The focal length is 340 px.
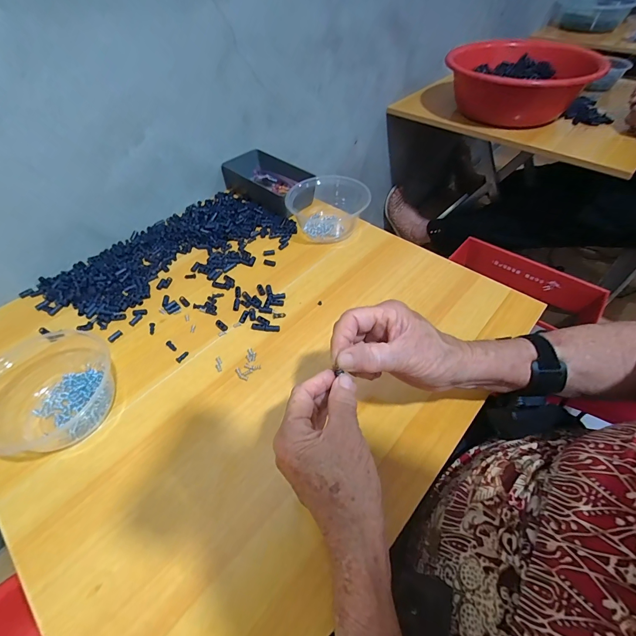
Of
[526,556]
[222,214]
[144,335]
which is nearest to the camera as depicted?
[526,556]

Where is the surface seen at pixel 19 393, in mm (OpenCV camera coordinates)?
(-353, 89, 401)

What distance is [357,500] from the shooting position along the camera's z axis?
0.219 metres

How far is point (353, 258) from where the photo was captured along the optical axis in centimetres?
54.5

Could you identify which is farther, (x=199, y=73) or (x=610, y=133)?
(x=610, y=133)

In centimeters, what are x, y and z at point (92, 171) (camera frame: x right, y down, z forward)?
(-33.8, -22.0, 50.3)

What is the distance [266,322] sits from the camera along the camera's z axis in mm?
457

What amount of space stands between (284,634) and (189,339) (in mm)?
318

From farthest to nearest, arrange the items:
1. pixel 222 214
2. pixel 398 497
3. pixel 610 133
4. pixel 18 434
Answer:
pixel 610 133 > pixel 222 214 > pixel 18 434 > pixel 398 497

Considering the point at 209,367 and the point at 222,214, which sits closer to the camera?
the point at 209,367

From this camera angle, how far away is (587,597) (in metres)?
0.203

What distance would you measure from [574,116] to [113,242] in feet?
3.455

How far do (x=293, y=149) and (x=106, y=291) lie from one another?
50.0cm

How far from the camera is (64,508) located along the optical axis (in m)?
0.328

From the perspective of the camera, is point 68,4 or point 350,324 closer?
point 350,324

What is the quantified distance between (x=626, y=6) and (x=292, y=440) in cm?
199.0

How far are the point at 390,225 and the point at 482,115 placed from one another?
0.490 m

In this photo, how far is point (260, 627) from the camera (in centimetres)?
26.6

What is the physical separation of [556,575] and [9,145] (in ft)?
2.299

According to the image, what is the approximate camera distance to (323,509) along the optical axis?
22.4cm

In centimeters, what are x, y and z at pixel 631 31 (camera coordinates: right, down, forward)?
(114.4, -104.6, 121.7)

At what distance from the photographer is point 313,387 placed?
280 millimetres

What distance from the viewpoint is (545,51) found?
83.4 cm
